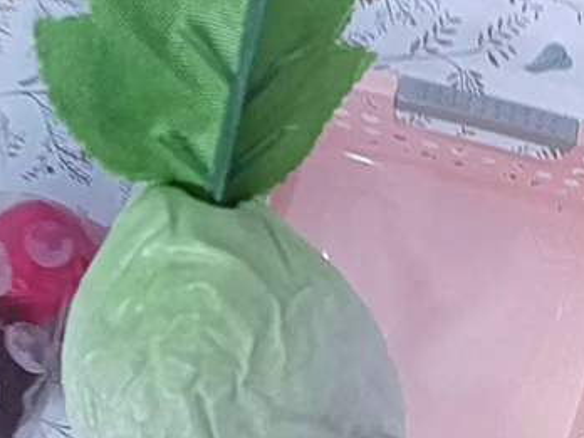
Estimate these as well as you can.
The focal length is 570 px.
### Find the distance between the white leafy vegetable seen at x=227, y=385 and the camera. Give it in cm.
approx. 6 cm

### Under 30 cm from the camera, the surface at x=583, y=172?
yep

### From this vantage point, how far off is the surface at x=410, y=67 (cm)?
approx. 32 cm

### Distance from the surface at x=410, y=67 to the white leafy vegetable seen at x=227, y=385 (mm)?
approx. 290 mm

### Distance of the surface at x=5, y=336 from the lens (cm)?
approx. 25 cm

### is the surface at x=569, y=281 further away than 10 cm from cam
yep

